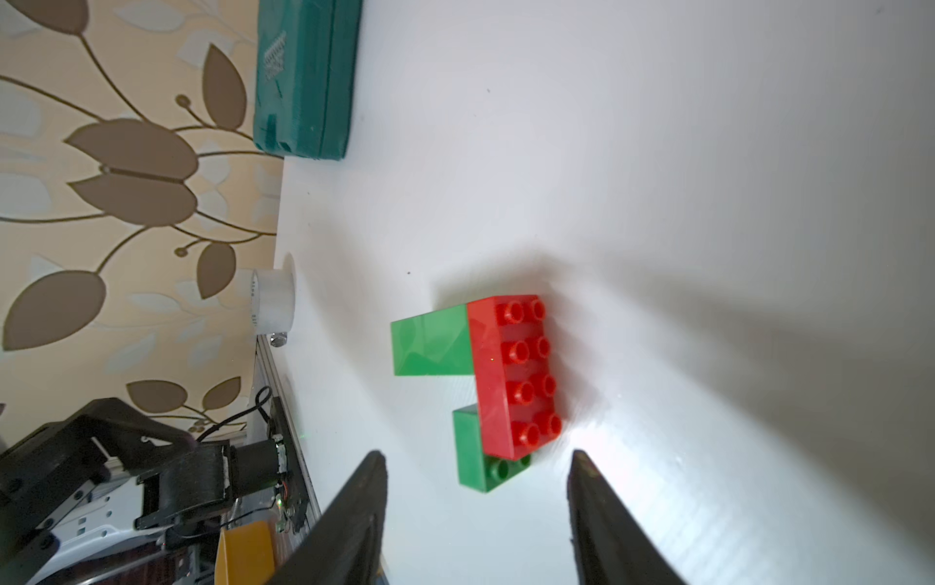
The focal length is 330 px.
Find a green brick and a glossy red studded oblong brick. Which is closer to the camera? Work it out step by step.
Green brick: pixel (433, 336), depth: about 17.1 cm
Glossy red studded oblong brick: pixel (511, 348), depth: about 14.1 cm
Compare the depths: 14.1 < 17.1
Closer to the camera: glossy red studded oblong brick
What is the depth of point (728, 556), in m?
0.106
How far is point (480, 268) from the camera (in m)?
0.184
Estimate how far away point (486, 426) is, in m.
0.143
